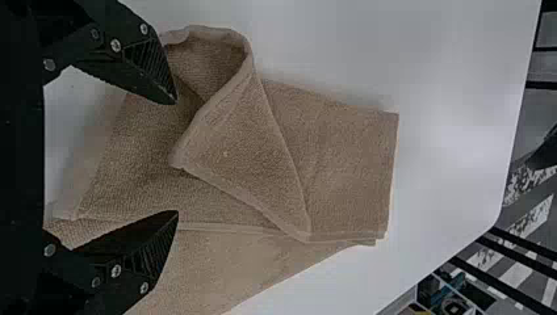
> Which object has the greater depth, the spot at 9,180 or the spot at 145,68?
spot at 145,68
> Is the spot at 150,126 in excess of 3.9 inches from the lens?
Yes.
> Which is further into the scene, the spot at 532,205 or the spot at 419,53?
spot at 532,205
